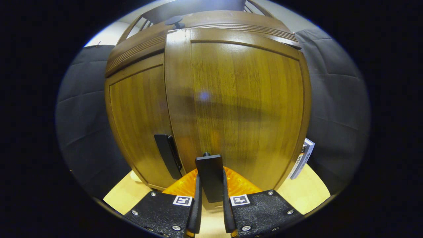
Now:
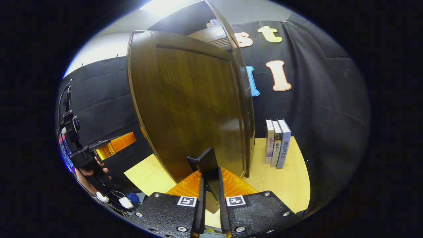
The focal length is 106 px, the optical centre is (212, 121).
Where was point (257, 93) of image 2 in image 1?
hidden
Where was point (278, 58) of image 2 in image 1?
hidden
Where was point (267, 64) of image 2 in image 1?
hidden
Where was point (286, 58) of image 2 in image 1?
hidden
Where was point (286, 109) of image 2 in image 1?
hidden
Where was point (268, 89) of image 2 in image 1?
hidden
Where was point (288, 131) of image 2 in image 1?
moved
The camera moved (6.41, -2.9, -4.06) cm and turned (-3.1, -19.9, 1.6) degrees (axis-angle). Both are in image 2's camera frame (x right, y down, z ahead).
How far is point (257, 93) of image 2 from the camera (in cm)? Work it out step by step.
In image 1: hidden, so can't triangulate
Estimated depth ≈ 38.4 cm
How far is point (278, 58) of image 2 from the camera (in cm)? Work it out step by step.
In image 1: hidden, so can't triangulate
Estimated depth ≈ 29.5 cm
